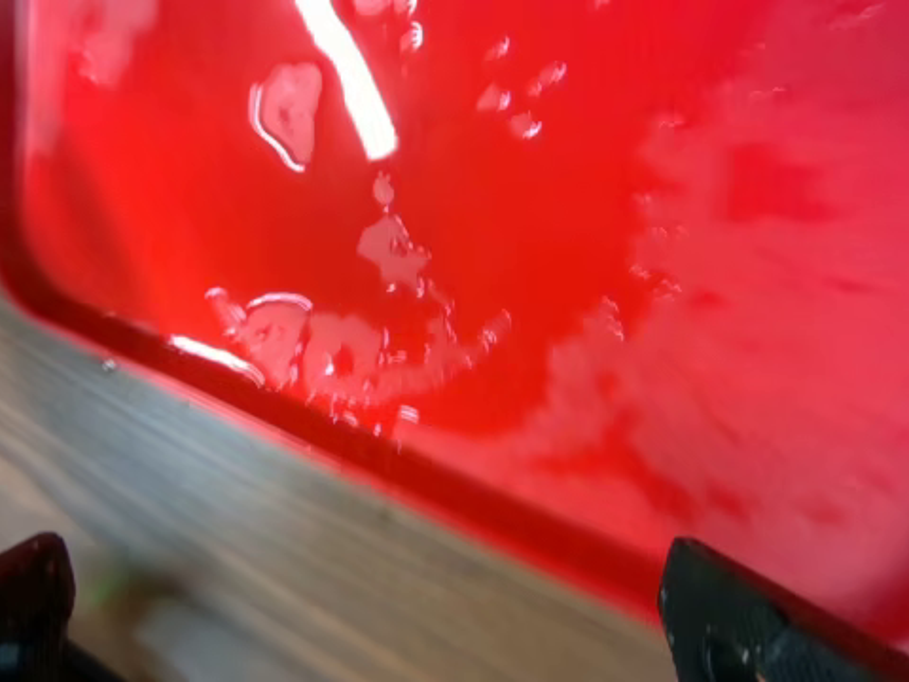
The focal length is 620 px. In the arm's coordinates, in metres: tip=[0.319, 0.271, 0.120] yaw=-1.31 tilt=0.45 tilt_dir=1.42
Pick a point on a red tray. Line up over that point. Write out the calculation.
Red tray: pixel (533, 245)
Spot straight below the gripper: (523, 350)
Offset right in the image ~ 0.000 m
Offset up in the image ~ 0.036 m
Image right, in the arm's axes = (cos(yaw), sin(yaw)) = (cos(-1.31), sin(-1.31)) = (0.258, -0.966)
Image up, in the arm's axes = (-sin(yaw), cos(yaw)) = (0.966, 0.258)
Move = offset right * image right + offset up * image up = 0.000 * (0.258, -0.966) + 0.036 * (0.966, 0.258) = (0.035, 0.009) m
Goal = tip + move = (0.319, 0.271) + (0.035, 0.009) = (0.354, 0.280) m
Distance to move = sqrt(0.035**2 + 0.009**2) = 0.036 m
Already lined up (within 0.02 m)? 0.036 >= 0.02, so no
